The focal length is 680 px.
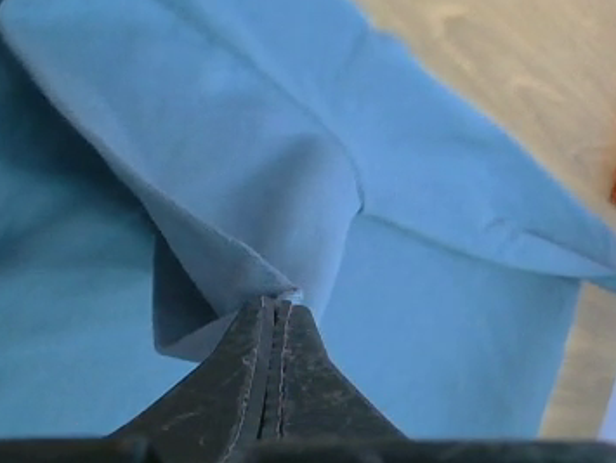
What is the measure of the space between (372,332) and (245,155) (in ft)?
0.58

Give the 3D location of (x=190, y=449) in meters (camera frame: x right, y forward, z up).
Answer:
(-0.012, 0.071, -0.023)

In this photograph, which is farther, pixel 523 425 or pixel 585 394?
pixel 585 394

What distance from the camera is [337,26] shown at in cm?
35.2

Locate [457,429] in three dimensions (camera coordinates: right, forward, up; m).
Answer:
(0.119, 0.541, -0.158)

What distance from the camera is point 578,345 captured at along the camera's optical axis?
0.71 metres

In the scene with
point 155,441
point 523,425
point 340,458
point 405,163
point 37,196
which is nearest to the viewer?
point 340,458

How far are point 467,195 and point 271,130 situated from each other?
20.7 centimetres

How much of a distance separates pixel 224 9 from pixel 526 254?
356 millimetres

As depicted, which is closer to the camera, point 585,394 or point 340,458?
point 340,458

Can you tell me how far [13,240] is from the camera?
0.26 meters

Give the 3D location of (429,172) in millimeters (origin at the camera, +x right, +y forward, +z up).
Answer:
(78, 438, 38)

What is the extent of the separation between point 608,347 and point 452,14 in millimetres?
511

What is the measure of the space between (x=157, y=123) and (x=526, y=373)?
46.6cm

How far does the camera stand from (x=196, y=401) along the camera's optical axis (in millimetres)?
89

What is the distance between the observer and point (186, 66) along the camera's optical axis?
28.8 centimetres

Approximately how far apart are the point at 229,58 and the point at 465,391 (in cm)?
35.1

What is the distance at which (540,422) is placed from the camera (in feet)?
2.21

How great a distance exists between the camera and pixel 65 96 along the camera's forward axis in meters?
0.24

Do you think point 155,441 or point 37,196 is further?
point 37,196

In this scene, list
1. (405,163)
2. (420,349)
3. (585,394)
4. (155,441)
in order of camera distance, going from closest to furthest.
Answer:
1. (155,441)
2. (405,163)
3. (420,349)
4. (585,394)

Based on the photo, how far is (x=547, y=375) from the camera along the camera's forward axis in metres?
0.66

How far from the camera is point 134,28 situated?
270 mm
